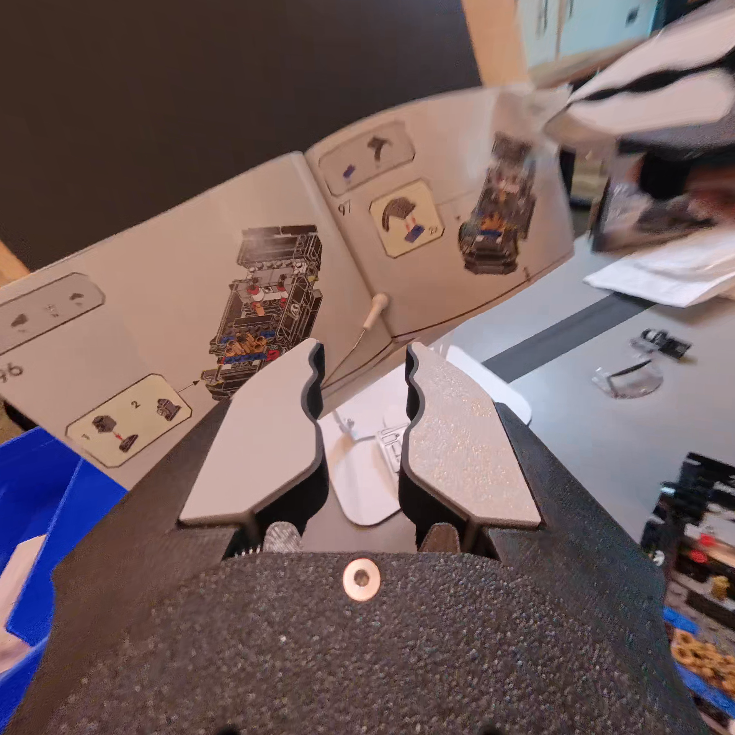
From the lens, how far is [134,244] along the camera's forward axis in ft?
0.48

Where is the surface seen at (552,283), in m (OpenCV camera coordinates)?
(0.278, -0.126, 0.463)

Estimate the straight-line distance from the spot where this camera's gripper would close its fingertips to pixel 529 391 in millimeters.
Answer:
275

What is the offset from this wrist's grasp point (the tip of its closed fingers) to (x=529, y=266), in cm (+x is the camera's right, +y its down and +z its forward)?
(11.1, -5.9, 6.5)

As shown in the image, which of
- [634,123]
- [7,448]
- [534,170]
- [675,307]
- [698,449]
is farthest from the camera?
[7,448]

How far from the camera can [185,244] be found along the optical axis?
0.503 ft

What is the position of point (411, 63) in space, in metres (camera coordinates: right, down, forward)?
(0.026, -0.184, 0.186)

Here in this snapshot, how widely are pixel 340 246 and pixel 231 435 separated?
14.0 cm

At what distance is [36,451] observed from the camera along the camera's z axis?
17.28 inches

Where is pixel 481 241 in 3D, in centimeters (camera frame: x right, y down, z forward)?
(7.2, -7.9, 19.3)

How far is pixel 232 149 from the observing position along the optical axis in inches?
6.31

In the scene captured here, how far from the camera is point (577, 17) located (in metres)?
3.79

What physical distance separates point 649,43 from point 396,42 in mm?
140

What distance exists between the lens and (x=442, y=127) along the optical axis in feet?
0.60

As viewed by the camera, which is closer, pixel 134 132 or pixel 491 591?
pixel 491 591

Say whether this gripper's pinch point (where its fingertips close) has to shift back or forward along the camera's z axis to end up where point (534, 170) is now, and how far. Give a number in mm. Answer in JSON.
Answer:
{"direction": "forward", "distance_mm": 69}

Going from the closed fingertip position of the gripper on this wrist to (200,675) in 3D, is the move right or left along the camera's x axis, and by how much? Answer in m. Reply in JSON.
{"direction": "left", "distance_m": 0.020}

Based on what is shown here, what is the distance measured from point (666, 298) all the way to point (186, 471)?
0.49 meters

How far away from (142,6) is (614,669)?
0.26 meters

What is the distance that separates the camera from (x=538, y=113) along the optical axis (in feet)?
0.68

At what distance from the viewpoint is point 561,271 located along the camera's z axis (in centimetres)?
47.9

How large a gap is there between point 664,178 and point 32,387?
35.8 centimetres

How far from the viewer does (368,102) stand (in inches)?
7.13

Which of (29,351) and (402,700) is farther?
(29,351)

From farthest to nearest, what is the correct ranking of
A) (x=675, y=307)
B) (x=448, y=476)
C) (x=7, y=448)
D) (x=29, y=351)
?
(x=7, y=448)
(x=675, y=307)
(x=29, y=351)
(x=448, y=476)

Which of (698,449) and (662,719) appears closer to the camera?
(662,719)

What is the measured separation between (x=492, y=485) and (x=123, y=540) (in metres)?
0.07
